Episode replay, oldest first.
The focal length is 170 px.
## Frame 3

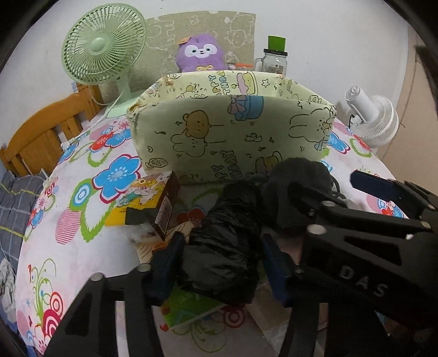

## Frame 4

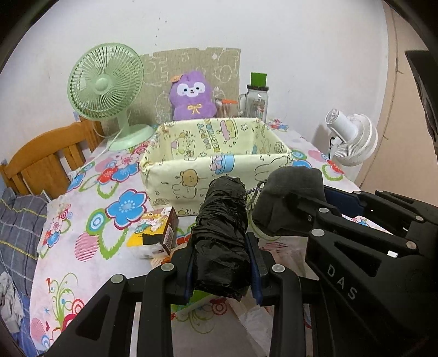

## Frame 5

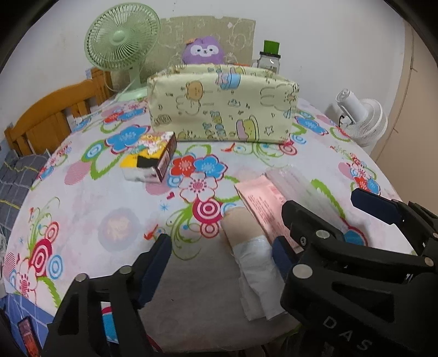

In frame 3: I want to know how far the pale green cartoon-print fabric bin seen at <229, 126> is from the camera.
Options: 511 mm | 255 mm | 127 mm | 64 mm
127 mm
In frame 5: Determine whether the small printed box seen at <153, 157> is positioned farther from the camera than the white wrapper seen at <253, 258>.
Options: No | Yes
Yes
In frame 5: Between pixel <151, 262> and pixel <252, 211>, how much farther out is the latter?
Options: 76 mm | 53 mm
76 mm
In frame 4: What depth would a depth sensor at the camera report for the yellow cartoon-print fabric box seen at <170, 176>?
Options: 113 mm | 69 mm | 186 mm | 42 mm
186 mm
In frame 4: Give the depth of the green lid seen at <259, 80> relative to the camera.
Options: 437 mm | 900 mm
437 mm
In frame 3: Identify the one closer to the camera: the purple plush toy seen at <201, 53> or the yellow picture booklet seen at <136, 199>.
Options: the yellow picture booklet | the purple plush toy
the yellow picture booklet
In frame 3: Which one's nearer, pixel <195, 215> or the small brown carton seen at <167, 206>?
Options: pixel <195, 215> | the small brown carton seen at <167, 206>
the small brown carton seen at <167, 206>
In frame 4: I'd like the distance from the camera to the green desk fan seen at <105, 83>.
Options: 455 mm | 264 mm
264 mm
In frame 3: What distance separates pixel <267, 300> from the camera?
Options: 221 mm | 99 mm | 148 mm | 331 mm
99 mm
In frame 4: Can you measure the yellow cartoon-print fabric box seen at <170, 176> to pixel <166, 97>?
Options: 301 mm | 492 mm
492 mm
